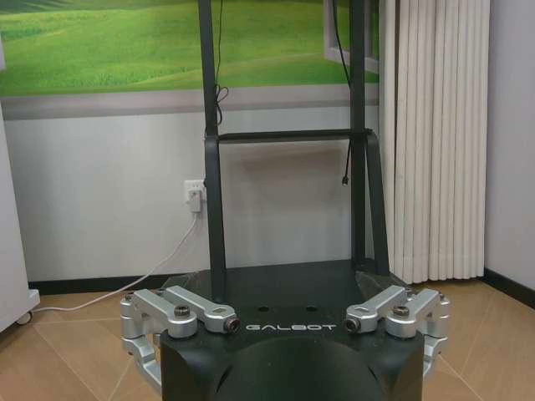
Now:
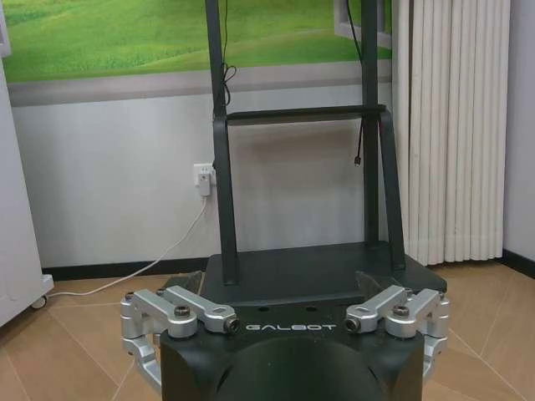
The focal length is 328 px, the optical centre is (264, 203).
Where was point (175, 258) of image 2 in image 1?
[164, 273]
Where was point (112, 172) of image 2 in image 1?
[103, 187]
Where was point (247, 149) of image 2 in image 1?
[238, 166]
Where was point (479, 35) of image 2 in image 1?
[460, 64]
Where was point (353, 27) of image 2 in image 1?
[341, 52]
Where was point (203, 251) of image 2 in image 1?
[192, 266]
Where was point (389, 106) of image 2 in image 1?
[376, 128]
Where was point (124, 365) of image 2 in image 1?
[110, 384]
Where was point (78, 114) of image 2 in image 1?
[70, 129]
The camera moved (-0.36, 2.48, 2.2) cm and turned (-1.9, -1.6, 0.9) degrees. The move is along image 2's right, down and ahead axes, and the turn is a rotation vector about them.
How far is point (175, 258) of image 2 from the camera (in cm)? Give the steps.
Match in image 1: (164, 273)
Lens distortion: small
Corrected for the turn = (164, 273) rotated by (1.9, 1.6, -0.9) degrees = (176, 263)
Parallax in y = 263 - 258 = 5 px, too small to triangulate
Estimated depth ~ 132.9 cm
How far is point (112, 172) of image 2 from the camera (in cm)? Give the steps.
Match in image 1: (103, 187)
Lens distortion: small
Corrected for the turn = (103, 187) rotated by (1.9, 1.6, -0.9) degrees = (114, 179)
Parallax in y = 179 - 172 = 7 px, too small to triangulate
Estimated depth ~ 126.0 cm
